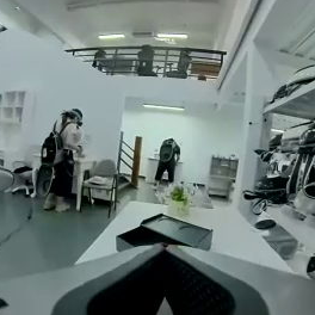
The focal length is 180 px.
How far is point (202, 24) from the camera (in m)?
6.038
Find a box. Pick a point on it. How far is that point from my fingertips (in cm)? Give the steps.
Where the fingertips would meet: pixel (154, 243), depth: about 10.7 cm
Box: pixel (166, 234), depth: about 60.7 cm
Ahead = object depth - fingertip depth = 60.7 - 10.7 = 50.0 cm
Right of the fingertips: about 0.9 cm
Down from the fingertips: about 21.4 cm
Distance = sqrt(ahead^2 + right^2 + down^2) = sqrt(50.0^2 + 0.9^2 + 21.4^2) = 54.4 cm
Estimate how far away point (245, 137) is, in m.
1.723
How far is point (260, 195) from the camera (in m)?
1.461
